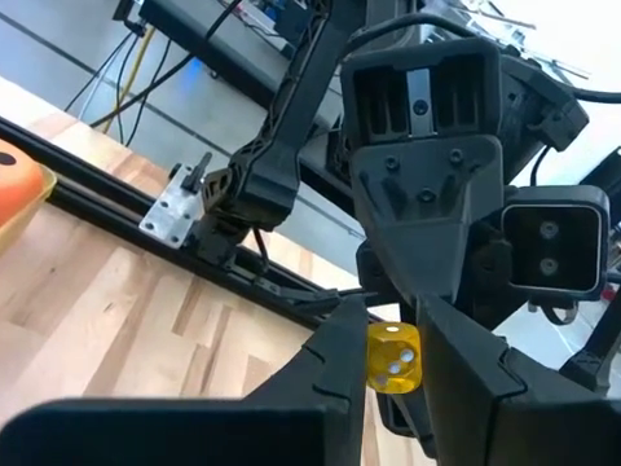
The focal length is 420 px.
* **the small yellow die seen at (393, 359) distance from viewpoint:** 9.7 cm
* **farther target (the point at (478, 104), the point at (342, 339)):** The point at (478, 104)
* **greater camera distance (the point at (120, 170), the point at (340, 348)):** The point at (120, 170)
